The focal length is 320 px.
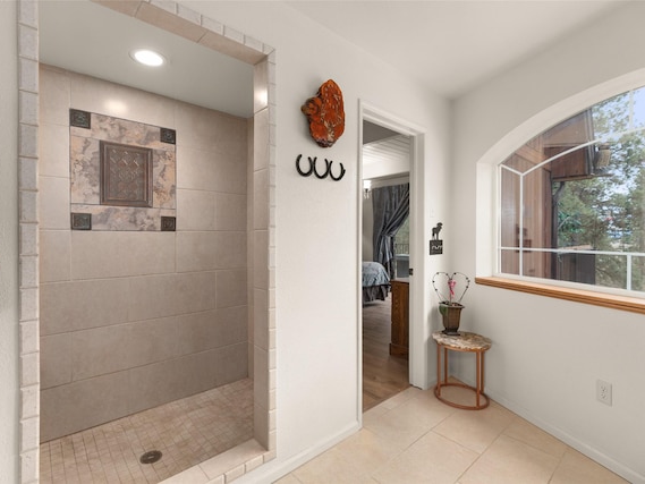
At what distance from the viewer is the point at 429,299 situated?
265 centimetres

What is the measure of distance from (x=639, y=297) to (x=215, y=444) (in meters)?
2.60

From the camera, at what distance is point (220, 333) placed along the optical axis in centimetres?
272

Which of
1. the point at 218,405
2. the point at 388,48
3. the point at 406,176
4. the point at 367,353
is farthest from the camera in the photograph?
the point at 406,176

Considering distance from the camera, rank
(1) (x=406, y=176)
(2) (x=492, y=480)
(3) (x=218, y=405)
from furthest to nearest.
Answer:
1. (1) (x=406, y=176)
2. (3) (x=218, y=405)
3. (2) (x=492, y=480)

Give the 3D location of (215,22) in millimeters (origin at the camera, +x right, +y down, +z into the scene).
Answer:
(-478, -981, 1389)

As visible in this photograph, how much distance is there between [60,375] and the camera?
6.47 ft

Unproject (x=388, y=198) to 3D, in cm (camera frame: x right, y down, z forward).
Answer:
(142, -94, 694)

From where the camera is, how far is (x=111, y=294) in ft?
7.11

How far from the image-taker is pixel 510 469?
5.77ft

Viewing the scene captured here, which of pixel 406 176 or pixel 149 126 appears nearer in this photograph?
pixel 149 126

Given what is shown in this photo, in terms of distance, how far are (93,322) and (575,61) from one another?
11.5 ft

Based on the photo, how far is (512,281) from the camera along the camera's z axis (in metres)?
2.44

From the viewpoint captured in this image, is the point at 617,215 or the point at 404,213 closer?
the point at 617,215

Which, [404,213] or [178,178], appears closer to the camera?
[178,178]

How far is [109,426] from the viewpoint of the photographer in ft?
6.91

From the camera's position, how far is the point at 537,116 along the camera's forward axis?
2.20 metres

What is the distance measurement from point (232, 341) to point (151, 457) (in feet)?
3.50

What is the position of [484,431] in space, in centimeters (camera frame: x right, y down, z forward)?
(104, 122, 209)

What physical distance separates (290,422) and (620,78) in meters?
2.60

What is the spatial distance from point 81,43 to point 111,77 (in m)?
0.39

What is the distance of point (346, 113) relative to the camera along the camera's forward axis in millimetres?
1976

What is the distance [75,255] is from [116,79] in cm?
123
